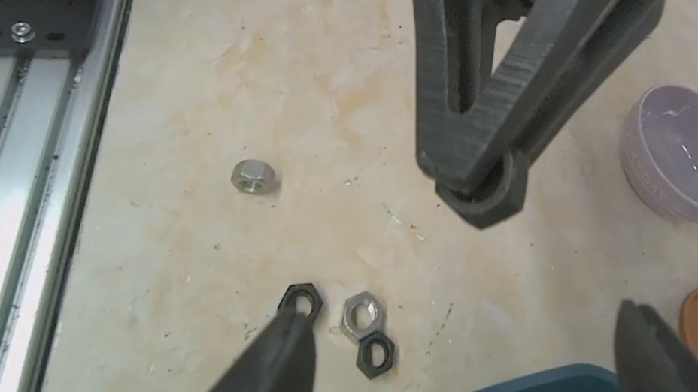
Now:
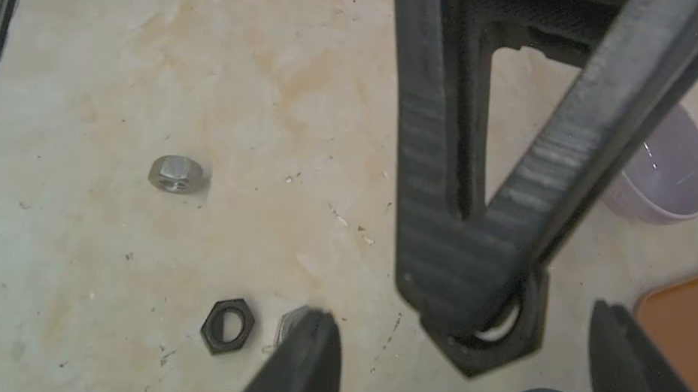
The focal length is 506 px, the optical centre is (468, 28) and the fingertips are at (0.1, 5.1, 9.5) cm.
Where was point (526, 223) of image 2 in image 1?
[501, 112]
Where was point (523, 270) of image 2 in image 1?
[502, 147]
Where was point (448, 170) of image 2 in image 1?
[450, 84]
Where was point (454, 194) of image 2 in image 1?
[456, 102]
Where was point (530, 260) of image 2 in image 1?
[507, 140]
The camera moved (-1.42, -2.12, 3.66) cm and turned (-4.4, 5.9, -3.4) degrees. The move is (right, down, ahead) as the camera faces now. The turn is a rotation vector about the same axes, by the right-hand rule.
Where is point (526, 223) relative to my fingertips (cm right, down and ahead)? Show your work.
Same point in image 1: (501, 112)
Lens distortion: small
Without the rotation = (501, 112) rotated by (4.4, -5.9, 3.4) degrees = (445, 73)
Parallax in y = 73 - 223 = -150 px
Pixels from centre = 73 - 28 = 45 px
Depth = (focal length * move down - pixels from centre * move ahead) / parallax = (506 * (-2.12) - 45 * 3.66) / (-150) = (-1072.72 - 164.7) / (-150) = -1237.42 / (-150) = 8.2 cm
Right of the camera ~ 1.0 cm
Down from the camera ~ 3.0 cm
Offset = (right, down, depth) - fingertips = (1.0, 3.0, 8.2) - (0.1, 5.1, 9.5) = (0.9, -2.1, -1.3) cm
Would the fingertips close on that exact spot? no
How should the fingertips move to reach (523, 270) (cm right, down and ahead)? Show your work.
Same point in image 1: (502, 147)
Lens distortion: small
Without the rotation = (502, 147) rotated by (4.4, -5.9, 3.4) degrees = (444, 107)
Parallax in y = 107 - 270 = -163 px
Pixels from centre = 107 - 28 = 79 px
Depth = (focal length * move down - pixels from centre * move ahead) / parallax = (506 * (-2.12) - 79 * 3.66) / (-163) = (-1072.72 - 289.14) / (-163) = -1361.86 / (-163) = 8.4 cm
Right of the camera ~ 0.9 cm
Down from the camera ~ 3.7 cm
Offset = (right, down, depth) - fingertips = (0.9, 3.7, 8.4) - (0.1, 5.1, 9.5) = (0.8, -1.4, -1.1) cm
Would the fingertips close on that exact spot? maybe
